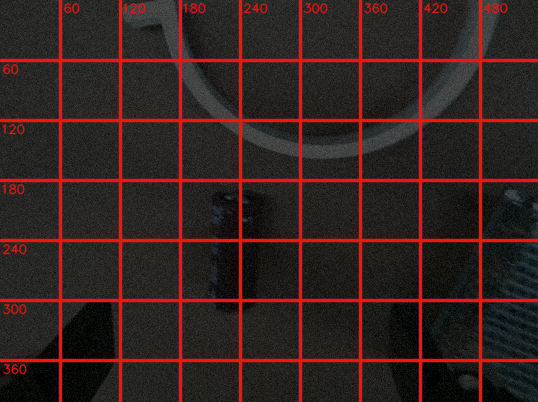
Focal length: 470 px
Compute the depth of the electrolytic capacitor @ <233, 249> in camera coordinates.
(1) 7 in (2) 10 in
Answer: (2)
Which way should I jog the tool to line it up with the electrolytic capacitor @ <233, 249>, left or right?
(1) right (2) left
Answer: (2)
